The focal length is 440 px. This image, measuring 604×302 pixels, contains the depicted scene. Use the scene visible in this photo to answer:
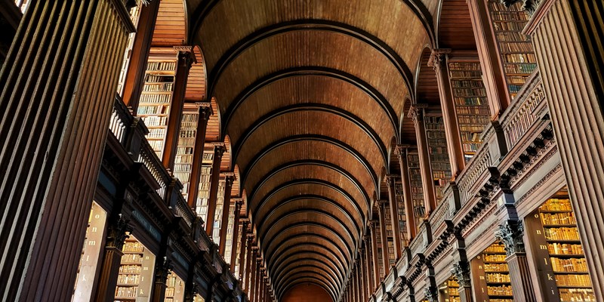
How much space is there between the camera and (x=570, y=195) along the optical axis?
3912 millimetres

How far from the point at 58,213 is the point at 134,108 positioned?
182 inches

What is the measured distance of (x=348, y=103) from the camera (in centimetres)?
1917

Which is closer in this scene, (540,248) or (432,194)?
(540,248)

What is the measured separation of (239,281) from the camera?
19938 millimetres

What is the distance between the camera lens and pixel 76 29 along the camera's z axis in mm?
3939

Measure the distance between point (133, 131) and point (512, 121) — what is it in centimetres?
637

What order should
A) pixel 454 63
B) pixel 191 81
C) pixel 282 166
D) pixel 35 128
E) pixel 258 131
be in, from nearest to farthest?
pixel 35 128
pixel 454 63
pixel 191 81
pixel 258 131
pixel 282 166

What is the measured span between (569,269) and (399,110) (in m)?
10.3

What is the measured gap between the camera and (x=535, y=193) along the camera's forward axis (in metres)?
6.72

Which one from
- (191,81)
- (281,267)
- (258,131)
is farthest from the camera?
(281,267)

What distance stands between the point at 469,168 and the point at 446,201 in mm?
1821

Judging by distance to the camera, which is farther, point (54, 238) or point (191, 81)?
point (191, 81)

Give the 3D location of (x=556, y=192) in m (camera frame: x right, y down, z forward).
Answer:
(3.62, 0.60, 6.31)

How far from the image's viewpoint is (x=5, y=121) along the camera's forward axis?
3.28 meters

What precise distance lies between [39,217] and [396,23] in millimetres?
12279

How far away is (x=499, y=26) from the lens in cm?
864

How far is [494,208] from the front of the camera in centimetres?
809

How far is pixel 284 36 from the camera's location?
15.7 metres

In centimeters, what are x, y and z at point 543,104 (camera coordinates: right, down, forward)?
(326, -63, 599)

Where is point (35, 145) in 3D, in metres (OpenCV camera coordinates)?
(-2.06, -0.04, 3.44)

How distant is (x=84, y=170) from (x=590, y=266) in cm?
433
